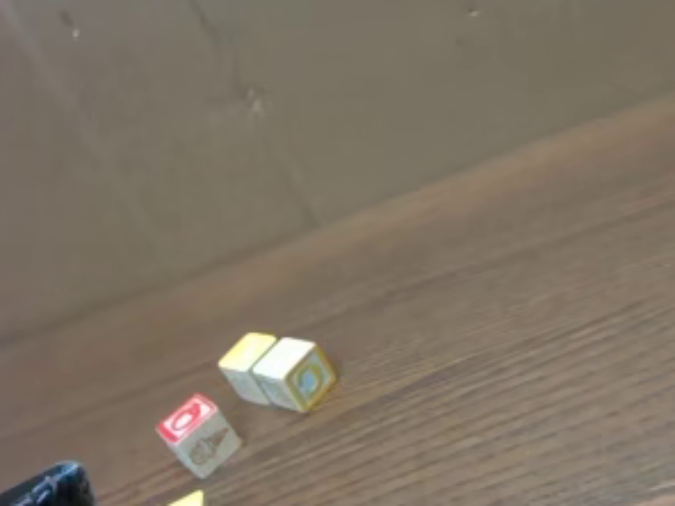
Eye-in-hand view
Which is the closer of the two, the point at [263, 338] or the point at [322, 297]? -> point at [263, 338]
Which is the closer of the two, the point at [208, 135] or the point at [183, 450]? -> point at [183, 450]
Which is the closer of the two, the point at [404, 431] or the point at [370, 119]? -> point at [404, 431]
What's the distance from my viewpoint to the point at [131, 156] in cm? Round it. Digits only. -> 66
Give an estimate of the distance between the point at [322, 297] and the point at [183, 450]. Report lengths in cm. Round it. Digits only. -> 16
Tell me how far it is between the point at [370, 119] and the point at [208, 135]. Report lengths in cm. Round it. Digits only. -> 14
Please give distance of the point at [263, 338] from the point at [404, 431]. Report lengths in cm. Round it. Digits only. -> 12
